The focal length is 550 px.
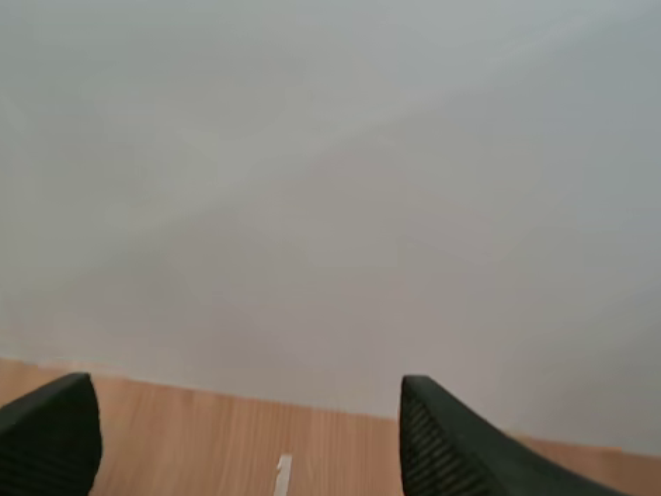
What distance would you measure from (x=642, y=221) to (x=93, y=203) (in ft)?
1.302

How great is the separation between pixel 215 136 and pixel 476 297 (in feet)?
0.786

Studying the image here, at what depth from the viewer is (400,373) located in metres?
0.524

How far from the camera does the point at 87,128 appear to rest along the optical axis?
0.364 meters

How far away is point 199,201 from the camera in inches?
15.75

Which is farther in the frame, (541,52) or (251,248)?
(251,248)

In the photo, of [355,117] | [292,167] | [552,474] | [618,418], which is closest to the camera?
[552,474]

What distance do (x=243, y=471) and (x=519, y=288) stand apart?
12.14 inches

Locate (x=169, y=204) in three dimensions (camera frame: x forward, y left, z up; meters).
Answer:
(0.404, 0.121, 0.033)

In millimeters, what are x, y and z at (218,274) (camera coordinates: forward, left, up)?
(451, 94, -22)

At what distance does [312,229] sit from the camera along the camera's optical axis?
1.342ft

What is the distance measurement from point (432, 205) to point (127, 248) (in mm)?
247

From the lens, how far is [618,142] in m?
0.340

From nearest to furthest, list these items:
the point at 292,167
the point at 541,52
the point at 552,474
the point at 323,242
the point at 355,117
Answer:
the point at 552,474 < the point at 541,52 < the point at 355,117 < the point at 292,167 < the point at 323,242

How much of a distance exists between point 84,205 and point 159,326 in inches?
5.77

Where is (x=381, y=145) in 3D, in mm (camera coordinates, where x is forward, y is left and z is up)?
(354, -32, 66)

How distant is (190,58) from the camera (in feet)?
1.061

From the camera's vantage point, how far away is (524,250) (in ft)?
1.331

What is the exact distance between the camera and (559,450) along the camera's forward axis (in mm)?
572

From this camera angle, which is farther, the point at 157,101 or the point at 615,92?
the point at 157,101

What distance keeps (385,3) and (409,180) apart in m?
0.118

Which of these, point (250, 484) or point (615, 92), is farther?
point (250, 484)

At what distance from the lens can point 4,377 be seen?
22.05 inches
